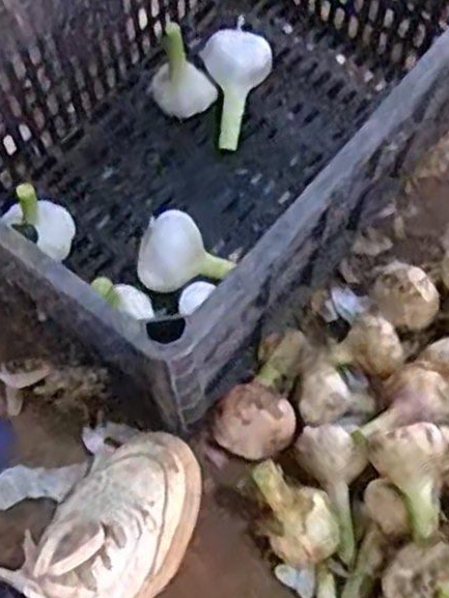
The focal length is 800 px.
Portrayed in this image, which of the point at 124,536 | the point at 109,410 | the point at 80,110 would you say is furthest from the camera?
the point at 80,110

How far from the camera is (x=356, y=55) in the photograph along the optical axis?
80.3 centimetres

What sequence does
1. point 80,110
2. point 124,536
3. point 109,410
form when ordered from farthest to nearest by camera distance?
point 80,110, point 109,410, point 124,536

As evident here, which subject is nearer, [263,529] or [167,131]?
[263,529]

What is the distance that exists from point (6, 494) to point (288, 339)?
0.262 m

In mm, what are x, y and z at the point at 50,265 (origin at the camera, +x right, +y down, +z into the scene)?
(-109, -21, 497)

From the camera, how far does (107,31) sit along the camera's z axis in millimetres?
732

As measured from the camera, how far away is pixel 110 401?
67.2cm

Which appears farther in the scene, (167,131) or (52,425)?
(167,131)

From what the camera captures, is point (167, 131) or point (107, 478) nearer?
point (107, 478)

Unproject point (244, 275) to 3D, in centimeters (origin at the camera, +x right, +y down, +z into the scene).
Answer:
(1.2, -1.5, 48.9)

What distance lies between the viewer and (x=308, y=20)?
82.1 centimetres

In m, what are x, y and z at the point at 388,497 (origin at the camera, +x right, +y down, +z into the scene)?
(0.122, 0.149, 0.611)

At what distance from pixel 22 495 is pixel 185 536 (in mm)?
136

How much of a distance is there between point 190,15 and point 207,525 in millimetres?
515

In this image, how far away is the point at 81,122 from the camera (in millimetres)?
774

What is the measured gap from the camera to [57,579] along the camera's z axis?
1.663ft

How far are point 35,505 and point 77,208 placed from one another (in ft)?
0.907

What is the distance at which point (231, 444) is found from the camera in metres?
0.633

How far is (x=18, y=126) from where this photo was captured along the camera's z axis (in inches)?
27.51

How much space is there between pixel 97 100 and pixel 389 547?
48.5 centimetres

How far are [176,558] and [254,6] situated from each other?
568 mm

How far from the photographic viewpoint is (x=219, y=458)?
662 millimetres
